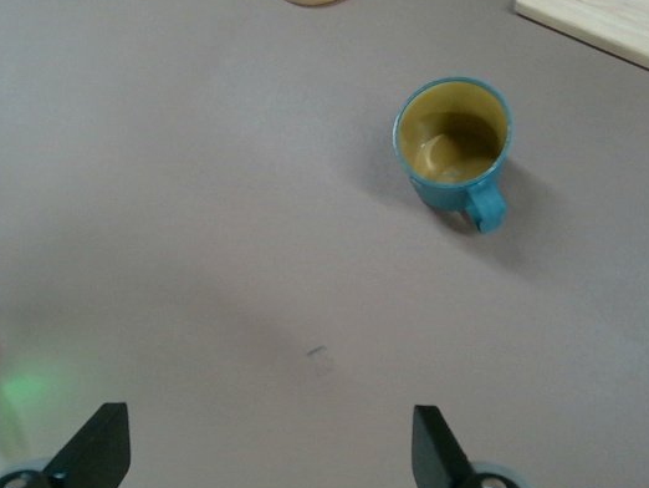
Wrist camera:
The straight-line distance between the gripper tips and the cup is 34.0 cm.
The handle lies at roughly 34.2 cm from the camera.
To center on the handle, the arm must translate right.
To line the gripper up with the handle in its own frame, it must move 7.6 cm up.
